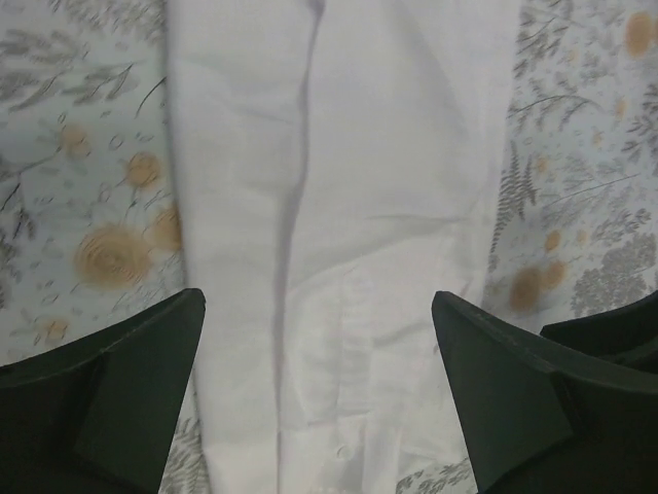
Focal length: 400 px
Length of the straight line joining the point at (279, 404) and the point at (115, 444)?
Options: 85 mm | 232 mm | 51 mm | 140 mm
232 mm
At what distance from the camera does the point at (606, 102) appear?
Options: 89 mm | 383 mm | 794 mm | 185 mm
383 mm
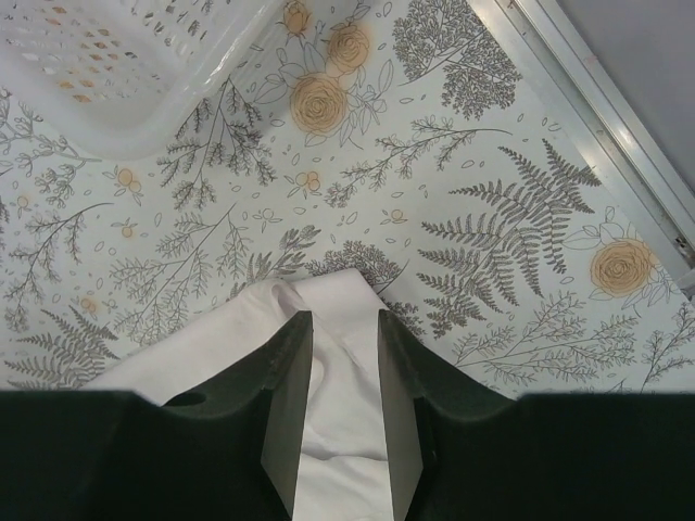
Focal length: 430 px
Length of the straight line joining the point at (52, 312) and the point at (144, 23)?
Options: 542 mm | 112 mm | 247 mm
247 mm
At what distance from the camera does the point at (144, 23) appear?
Options: 159 mm | 286 mm
286 mm
